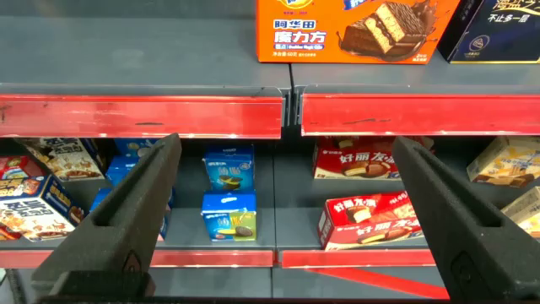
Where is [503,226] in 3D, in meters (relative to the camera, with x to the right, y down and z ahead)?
(0.065, 0.021, 0.075)

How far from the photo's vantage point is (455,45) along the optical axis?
0.269 m

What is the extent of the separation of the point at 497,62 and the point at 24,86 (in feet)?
1.518

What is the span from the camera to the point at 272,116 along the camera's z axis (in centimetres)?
26.1

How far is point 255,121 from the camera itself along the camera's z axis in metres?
0.264

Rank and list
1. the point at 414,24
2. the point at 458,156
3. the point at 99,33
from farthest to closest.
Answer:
the point at 458,156, the point at 99,33, the point at 414,24

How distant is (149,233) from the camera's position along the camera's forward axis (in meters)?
0.089

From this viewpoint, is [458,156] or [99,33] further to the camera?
[458,156]

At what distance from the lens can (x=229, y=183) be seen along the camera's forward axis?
23.17 inches

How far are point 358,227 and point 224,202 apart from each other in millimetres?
237

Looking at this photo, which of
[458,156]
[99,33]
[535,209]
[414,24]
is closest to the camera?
[414,24]

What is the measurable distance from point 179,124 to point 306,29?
0.150m

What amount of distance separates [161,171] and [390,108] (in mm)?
225

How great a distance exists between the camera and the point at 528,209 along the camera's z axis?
0.501 metres

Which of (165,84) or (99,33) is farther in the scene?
(99,33)

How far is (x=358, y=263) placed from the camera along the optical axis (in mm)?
561

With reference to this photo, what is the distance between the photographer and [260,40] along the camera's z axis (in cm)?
25.8

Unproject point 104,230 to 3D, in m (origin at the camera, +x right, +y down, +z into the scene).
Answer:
(-0.043, 0.021, 0.072)

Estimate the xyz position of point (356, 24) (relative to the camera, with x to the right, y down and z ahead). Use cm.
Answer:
(7.9, -11.5, 24.9)

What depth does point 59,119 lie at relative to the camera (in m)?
0.269

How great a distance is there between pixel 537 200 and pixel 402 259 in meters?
0.254

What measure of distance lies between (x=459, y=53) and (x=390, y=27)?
0.274ft

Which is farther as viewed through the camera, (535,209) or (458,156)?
(458,156)
